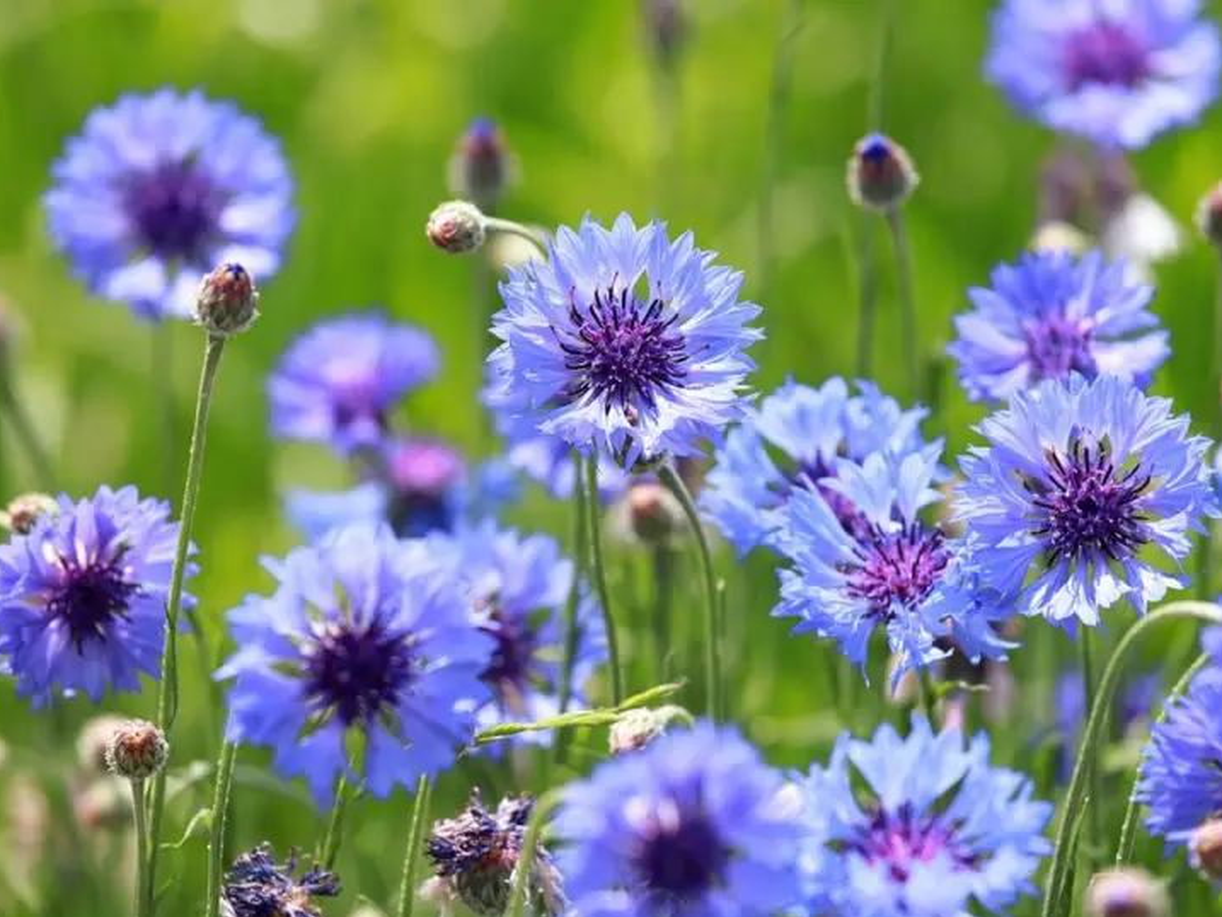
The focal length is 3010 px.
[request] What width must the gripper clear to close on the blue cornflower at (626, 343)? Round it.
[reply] That'd be about 4 centimetres.
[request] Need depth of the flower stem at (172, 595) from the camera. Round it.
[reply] 45 centimetres or so.
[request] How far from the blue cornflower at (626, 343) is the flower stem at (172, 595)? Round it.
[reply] Close to 8 centimetres.
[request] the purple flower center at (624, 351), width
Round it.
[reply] My estimate is 2 centimetres.
